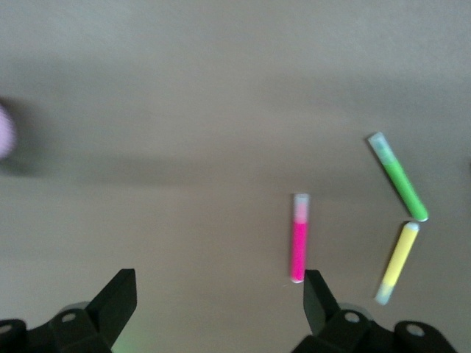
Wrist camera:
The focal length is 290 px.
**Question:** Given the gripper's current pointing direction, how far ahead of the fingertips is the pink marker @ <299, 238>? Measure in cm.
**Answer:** about 19.8 centimeters

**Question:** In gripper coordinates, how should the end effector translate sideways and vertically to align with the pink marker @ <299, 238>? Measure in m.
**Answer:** right 0.088 meters, down 0.031 meters

